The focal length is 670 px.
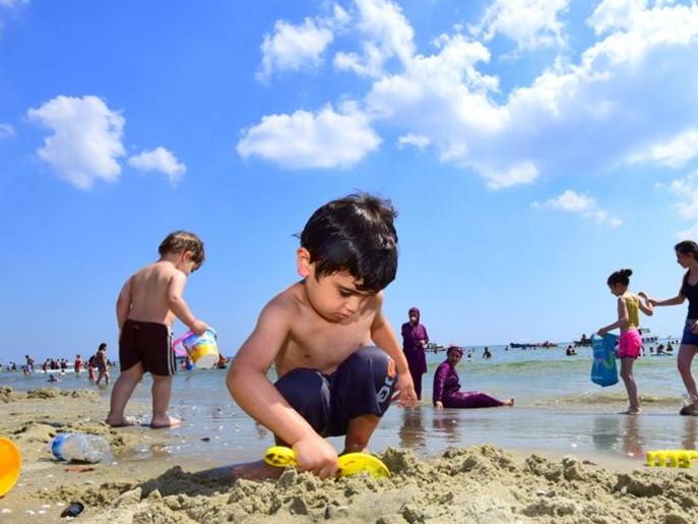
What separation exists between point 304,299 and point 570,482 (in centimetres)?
123

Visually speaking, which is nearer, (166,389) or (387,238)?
(387,238)

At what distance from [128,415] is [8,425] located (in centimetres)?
259

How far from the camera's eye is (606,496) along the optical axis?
191 centimetres

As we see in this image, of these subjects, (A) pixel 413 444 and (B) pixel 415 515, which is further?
(A) pixel 413 444

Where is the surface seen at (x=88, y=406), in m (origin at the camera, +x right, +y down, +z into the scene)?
(-3.65, 2.05, 9.82)

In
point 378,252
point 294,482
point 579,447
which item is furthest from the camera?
point 579,447

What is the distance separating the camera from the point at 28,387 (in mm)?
27358

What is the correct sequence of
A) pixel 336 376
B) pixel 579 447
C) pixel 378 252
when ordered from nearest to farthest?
pixel 378 252 → pixel 336 376 → pixel 579 447

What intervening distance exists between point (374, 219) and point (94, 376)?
37535 mm

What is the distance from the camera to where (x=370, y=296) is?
2.64 m

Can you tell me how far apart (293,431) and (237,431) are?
3196mm

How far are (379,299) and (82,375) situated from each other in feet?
157

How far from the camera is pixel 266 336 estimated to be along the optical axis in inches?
104

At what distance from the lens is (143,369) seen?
6070 millimetres

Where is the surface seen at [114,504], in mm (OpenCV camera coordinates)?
(-796, 828, 2365)

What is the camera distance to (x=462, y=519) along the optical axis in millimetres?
1582

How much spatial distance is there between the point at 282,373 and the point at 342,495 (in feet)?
3.72

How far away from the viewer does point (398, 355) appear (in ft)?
10.6

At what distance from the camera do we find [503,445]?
4.20 metres

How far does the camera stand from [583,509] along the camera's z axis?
5.32ft

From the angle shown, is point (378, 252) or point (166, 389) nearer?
point (378, 252)

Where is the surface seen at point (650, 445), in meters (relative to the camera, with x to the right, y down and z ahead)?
(1.89, 1.15, 4.02)
